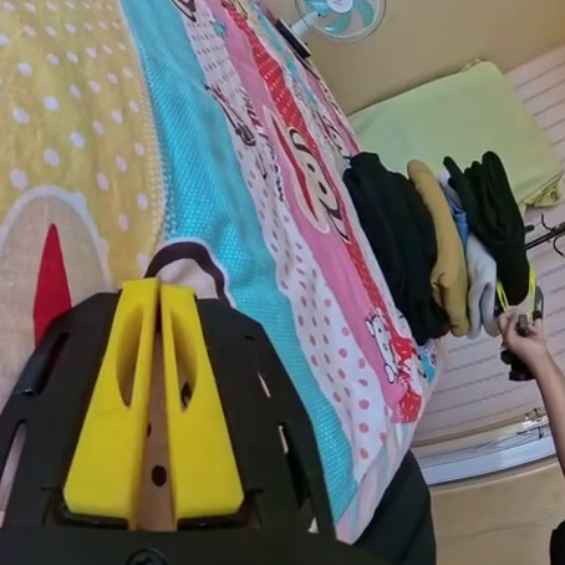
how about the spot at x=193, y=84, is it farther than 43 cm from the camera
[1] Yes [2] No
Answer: 2
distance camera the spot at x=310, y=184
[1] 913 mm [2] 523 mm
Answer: 2
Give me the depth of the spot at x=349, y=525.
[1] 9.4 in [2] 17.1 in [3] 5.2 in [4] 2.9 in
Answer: 1
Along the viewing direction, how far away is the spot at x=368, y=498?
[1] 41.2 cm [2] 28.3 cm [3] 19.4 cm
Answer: 2
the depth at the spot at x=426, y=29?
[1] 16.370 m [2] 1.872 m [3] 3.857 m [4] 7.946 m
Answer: 2
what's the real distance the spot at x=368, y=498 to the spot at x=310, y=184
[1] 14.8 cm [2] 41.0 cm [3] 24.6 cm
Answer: 2
